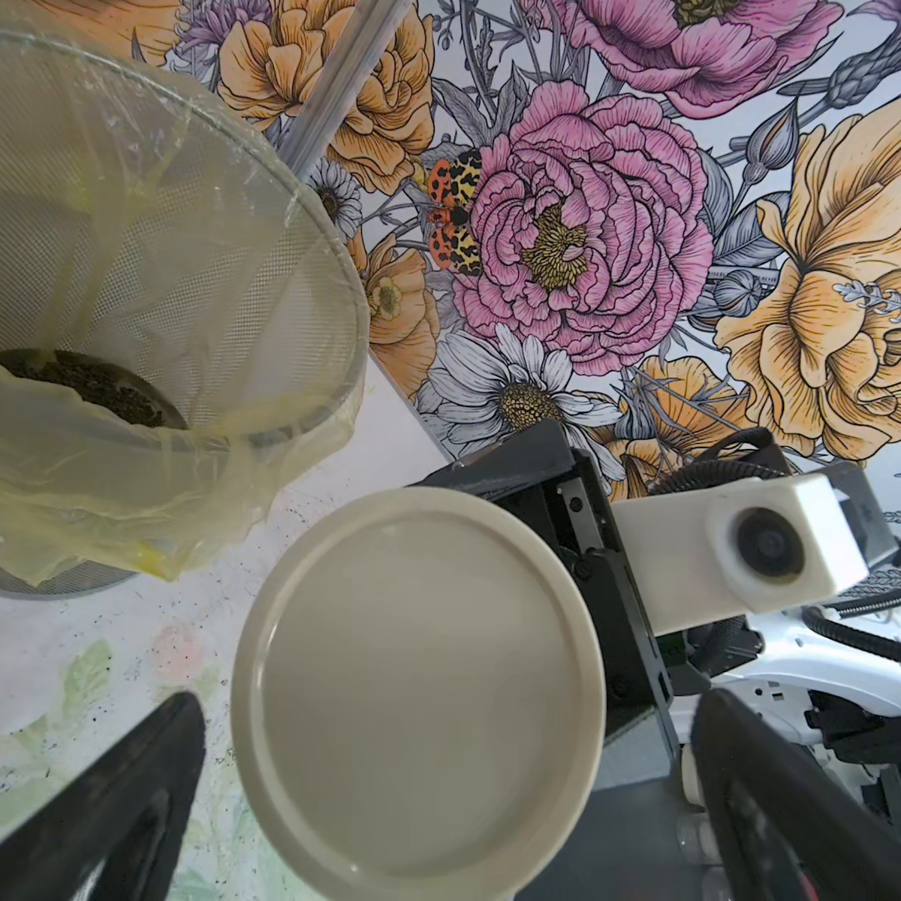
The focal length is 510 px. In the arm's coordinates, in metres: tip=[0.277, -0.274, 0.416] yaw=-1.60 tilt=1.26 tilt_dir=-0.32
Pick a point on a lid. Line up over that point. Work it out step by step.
Lid: at (414, 685)
Spot straight below the gripper: (403, 737)
Offset right in the picture ~ 0.000 m
Offset up in the picture ~ 0.008 m
Picture right, in the arm's axes = (cos(yaw), sin(yaw)) = (cos(-1.60), sin(-1.60)) = (-0.029, -1.000)
Picture up, in the arm's axes = (-sin(yaw), cos(yaw)) = (1.000, -0.029)
Move = offset right * picture right + offset up * picture up = 0.000 * (-0.029, -1.000) + 0.008 * (1.000, -0.029) = (0.008, 0.000) m
Goal = tip + move = (0.277, -0.274) + (0.008, 0.000) = (0.285, -0.274) m
Length of the move = sqrt(0.008**2 + 0.000**2) = 0.008 m
Lined up before the move (within 0.02 m)? 0.008 < 0.02, so yes
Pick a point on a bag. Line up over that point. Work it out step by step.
Bag: at (63, 500)
Spot straight below the gripper: (403, 737)
Offset right in the picture ~ -0.076 m
Offset up in the picture ~ 0.088 m
Picture right, in the arm's axes = (cos(yaw), sin(yaw)) = (cos(-1.60), sin(-1.60)) = (-0.029, -1.000)
Picture up, in the arm's axes = (-sin(yaw), cos(yaw)) = (1.000, -0.029)
Move = offset right * picture right + offset up * picture up = -0.076 * (-0.029, -1.000) + 0.088 * (1.000, -0.029) = (0.090, 0.073) m
Goal = tip + move = (0.277, -0.274) + (0.090, 0.073) = (0.367, -0.201) m
Length of the move = sqrt(0.090**2 + 0.073**2) = 0.116 m
Lined up before the move (within 0.02 m)? 0.116 >= 0.02, so no
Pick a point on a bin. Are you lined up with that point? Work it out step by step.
Bin: at (352, 312)
Spot straight below the gripper: (403, 737)
Offset right in the picture ~ 0.024 m, ignoring height (the point only appears left of the landing spot because of the viewpoint)
Offset up in the picture ~ 0.270 m
Picture right, in the arm's axes = (cos(yaw), sin(yaw)) = (cos(-1.60), sin(-1.60)) = (-0.029, -1.000)
Picture up, in the arm's axes = (-sin(yaw), cos(yaw)) = (1.000, -0.029)
Move = offset right * picture right + offset up * picture up = 0.024 * (-0.029, -1.000) + 0.270 * (1.000, -0.029) = (0.269, -0.032) m
Goal = tip + move = (0.277, -0.274) + (0.269, -0.032) = (0.546, -0.306) m
Length of the move = sqrt(0.269**2 + (-0.032)**2) = 0.271 m
Lined up (within 0.02 m)? 0.271 >= 0.02, so no
